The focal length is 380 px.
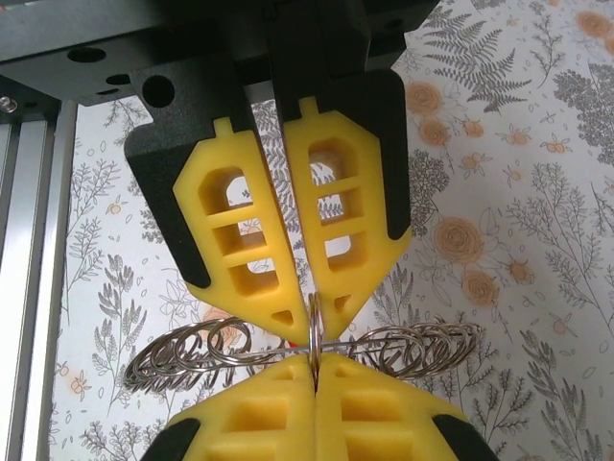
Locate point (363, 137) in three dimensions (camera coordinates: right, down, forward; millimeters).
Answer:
(12, -20, 82)

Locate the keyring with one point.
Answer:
(192,353)

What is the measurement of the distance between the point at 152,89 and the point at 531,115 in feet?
1.26

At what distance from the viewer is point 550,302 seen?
0.29 metres

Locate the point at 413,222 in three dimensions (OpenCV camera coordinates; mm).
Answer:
(86, -7, 311)

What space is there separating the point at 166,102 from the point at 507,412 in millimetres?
290

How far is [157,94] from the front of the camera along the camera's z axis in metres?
0.08

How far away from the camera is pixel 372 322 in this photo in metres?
0.28

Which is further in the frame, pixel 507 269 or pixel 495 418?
pixel 507 269

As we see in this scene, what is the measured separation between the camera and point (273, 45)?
0.238ft

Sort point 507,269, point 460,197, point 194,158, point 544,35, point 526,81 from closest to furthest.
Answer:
1. point 194,158
2. point 507,269
3. point 460,197
4. point 526,81
5. point 544,35

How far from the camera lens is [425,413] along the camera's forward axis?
63 millimetres

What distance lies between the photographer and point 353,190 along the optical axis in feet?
0.29

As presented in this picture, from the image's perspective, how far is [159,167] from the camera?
0.259 feet

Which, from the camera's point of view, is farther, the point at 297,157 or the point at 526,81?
the point at 526,81

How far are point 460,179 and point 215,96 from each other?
29.5cm

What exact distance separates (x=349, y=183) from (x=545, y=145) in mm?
343

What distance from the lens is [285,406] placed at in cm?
6.8
